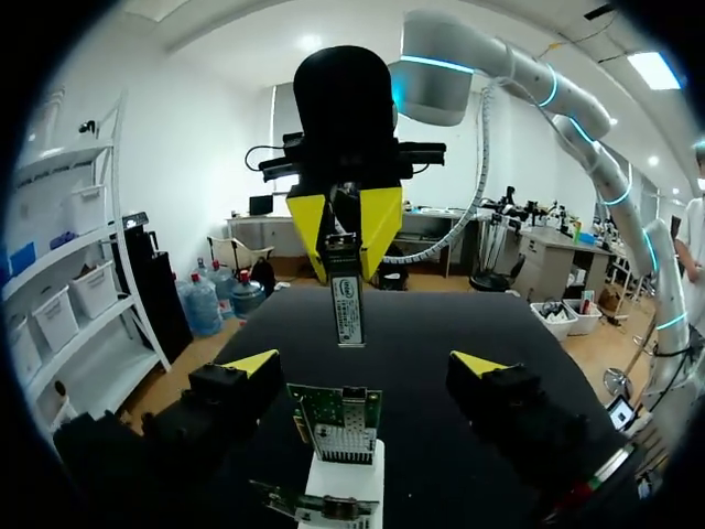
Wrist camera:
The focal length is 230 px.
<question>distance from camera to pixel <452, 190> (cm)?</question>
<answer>Estimated at 265.8 cm.</answer>
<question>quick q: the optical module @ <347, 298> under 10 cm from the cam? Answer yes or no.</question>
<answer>no</answer>
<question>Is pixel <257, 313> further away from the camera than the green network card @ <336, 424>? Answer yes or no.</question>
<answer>yes</answer>
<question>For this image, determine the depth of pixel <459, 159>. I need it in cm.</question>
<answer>I'd say 252.0 cm.</answer>
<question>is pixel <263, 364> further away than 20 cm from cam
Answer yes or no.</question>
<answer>no</answer>
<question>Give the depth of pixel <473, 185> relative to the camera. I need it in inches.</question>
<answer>I'd say 102.3 in.</answer>
